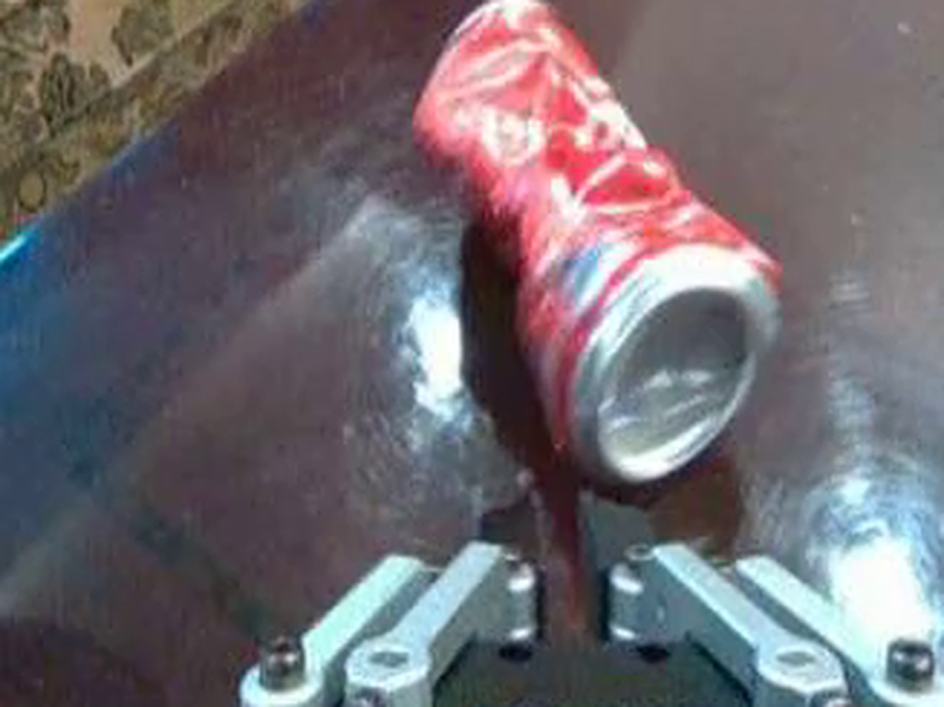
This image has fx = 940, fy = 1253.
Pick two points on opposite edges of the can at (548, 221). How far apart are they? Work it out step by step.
True size ≈ 12.6 cm
Opposite edges: (429, 84), (727, 425)
Size in pixels = √((727 − 429)² + (425 − 84)²) = 453 px
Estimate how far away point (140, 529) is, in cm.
26.7
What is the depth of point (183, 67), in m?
0.808
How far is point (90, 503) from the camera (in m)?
0.276
